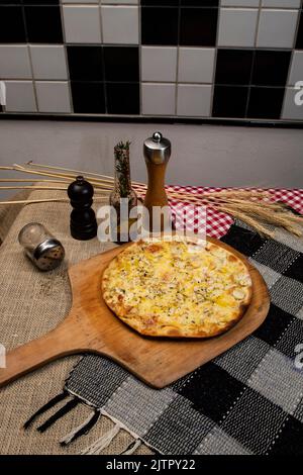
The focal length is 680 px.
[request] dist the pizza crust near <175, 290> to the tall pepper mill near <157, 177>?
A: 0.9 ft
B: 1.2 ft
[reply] A
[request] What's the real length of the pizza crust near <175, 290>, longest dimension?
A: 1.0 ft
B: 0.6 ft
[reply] A
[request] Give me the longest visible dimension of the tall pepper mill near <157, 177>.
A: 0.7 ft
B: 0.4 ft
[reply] A
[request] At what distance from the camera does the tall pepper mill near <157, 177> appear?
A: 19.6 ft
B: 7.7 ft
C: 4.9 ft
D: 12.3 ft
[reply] C
